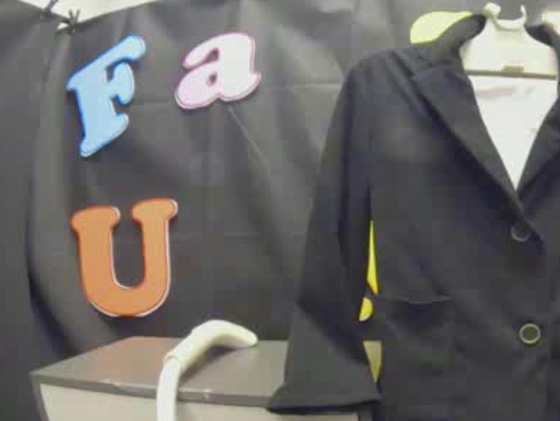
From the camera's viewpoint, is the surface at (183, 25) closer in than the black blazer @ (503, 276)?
no
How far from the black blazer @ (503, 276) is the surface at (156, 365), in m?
They're about 0.496 m apart.
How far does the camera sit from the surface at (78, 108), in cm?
114.0 cm.
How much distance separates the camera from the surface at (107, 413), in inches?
Close to 21.3 in.
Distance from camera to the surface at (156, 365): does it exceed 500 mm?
yes
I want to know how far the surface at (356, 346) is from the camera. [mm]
Looks like 528 mm.
